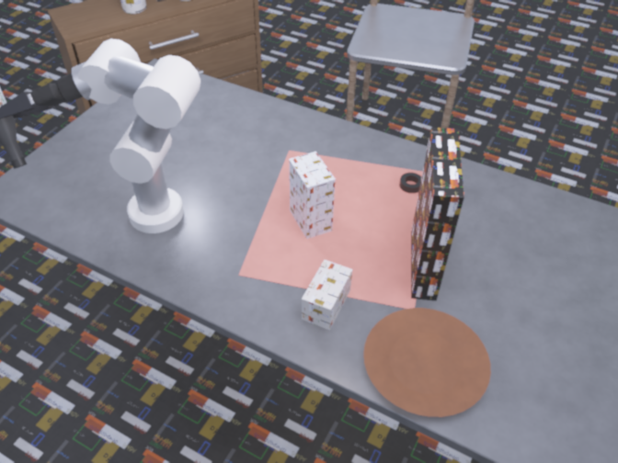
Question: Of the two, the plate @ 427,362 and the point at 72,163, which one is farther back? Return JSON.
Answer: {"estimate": "point at 72,163"}

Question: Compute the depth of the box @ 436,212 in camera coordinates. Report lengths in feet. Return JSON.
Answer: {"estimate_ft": 3.7}

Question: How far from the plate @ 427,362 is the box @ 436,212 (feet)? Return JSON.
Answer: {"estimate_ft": 1.0}

